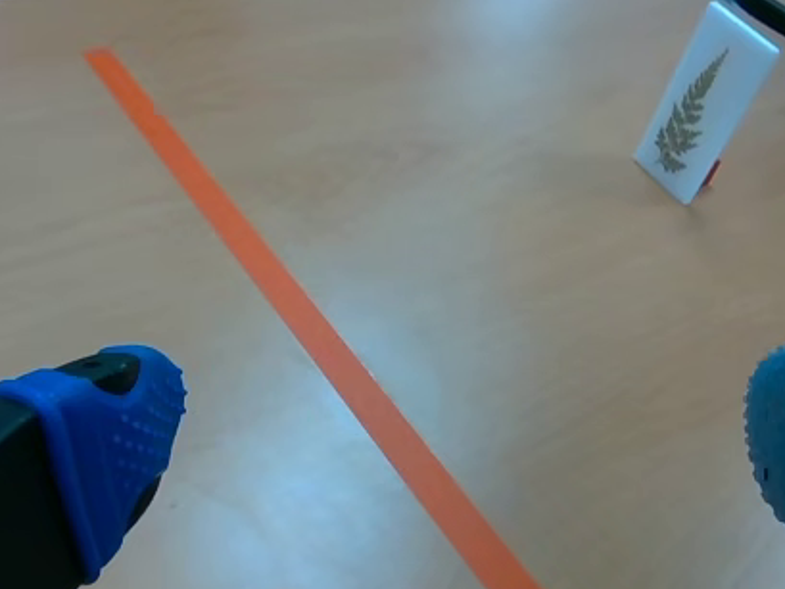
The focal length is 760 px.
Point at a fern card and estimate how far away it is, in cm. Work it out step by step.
Pixel: (726, 66)
Edge pixels: (657, 181), (747, 25)
Size in pixels = sqrt((747 - 657)^2 + (181 - 25)^2) = 180 px
Real size: about 10.7 cm
Depth = focal length * real size / size in pixels = 760 * 10.7 / 180 = 45.2 cm
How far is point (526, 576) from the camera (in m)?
0.307
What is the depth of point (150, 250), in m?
0.390
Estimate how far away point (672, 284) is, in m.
0.431
